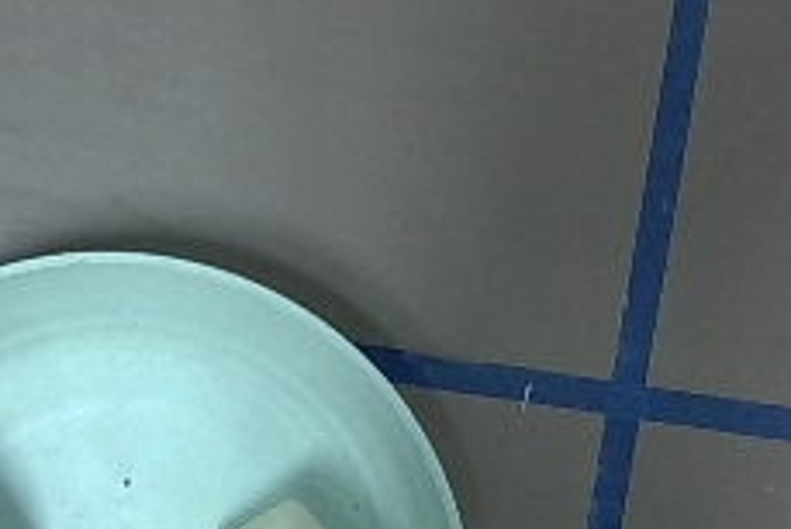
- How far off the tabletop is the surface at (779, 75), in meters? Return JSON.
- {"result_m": 0.000}
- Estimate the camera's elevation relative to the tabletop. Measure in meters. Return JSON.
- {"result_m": 0.460}
